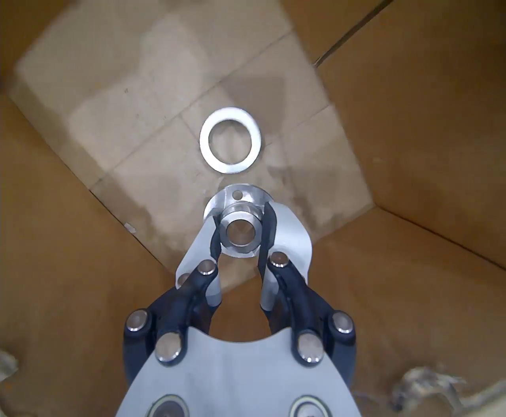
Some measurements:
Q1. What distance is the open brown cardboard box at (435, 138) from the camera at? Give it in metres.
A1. 0.090 m

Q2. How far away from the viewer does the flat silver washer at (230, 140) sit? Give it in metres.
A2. 0.170 m

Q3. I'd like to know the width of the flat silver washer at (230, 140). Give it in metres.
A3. 0.053 m

